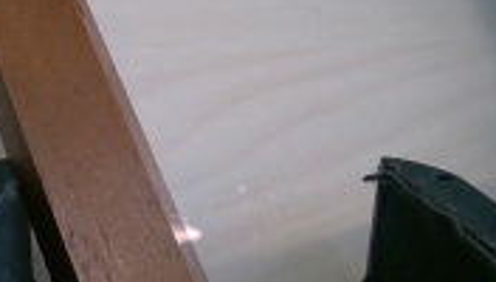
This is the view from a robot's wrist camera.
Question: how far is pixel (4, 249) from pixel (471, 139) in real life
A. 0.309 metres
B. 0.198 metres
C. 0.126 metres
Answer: B

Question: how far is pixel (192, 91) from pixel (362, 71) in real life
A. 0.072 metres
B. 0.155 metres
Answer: A

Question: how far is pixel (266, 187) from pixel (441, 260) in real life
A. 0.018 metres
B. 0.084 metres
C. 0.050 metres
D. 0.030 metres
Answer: B

